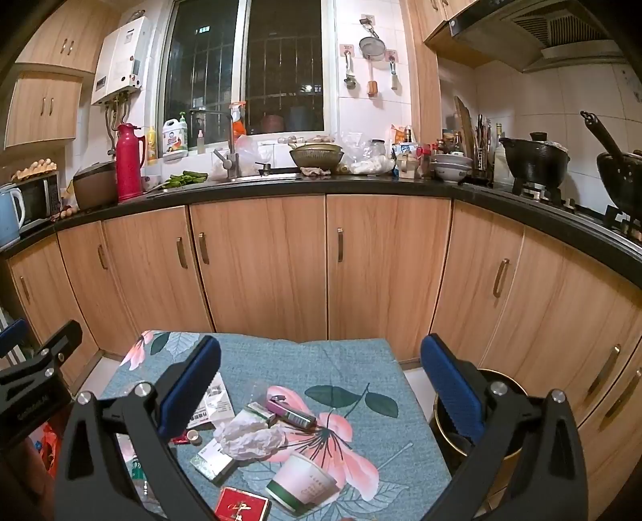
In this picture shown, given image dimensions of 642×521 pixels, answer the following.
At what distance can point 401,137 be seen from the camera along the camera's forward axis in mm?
1059

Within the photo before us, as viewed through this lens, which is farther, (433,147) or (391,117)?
(391,117)

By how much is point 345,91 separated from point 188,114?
2.903ft

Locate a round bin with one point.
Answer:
[509, 462]

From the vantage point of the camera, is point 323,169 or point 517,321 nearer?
point 517,321

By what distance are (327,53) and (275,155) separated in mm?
695

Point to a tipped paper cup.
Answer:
[301, 483]

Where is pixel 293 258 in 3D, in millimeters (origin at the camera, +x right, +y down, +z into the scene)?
(-89, -24, 760)

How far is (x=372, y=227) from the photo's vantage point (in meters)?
0.727

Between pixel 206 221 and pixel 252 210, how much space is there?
0.507ft

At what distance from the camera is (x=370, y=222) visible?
72.1cm

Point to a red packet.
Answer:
(241, 506)

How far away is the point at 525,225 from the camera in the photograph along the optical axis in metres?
0.403

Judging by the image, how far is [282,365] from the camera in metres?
0.463

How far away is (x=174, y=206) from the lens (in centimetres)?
65.7

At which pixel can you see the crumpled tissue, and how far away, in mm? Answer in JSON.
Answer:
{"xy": [252, 438], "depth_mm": 281}

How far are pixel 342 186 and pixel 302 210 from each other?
0.441ft

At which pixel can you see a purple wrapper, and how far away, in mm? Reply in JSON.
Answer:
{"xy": [289, 413], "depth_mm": 339}

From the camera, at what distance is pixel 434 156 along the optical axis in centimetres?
87.7

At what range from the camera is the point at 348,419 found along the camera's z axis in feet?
1.145

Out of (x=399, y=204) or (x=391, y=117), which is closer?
(x=399, y=204)

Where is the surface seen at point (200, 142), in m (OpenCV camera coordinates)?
(-0.662, -0.677, 1.108)
